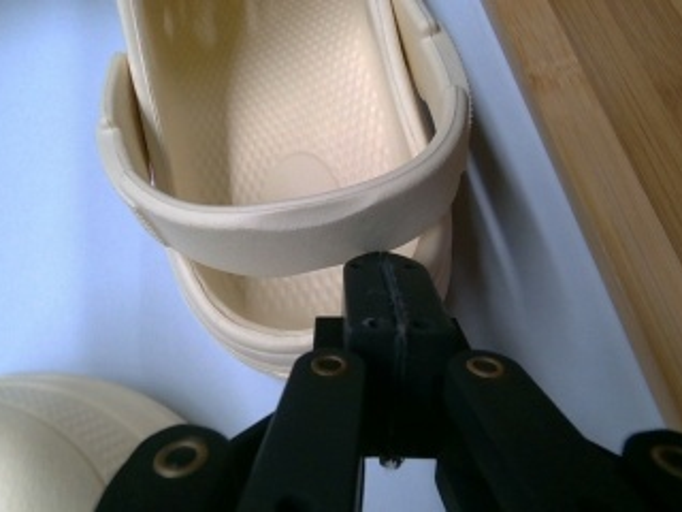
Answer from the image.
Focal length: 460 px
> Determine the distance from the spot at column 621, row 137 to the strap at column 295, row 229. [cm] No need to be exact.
13 cm
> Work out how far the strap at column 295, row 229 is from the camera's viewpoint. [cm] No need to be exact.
9 cm
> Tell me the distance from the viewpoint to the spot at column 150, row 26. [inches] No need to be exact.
7 in
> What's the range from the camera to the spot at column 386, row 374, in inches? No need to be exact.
3 in
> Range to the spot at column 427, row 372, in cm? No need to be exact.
8 cm
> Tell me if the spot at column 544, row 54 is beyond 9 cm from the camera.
Yes
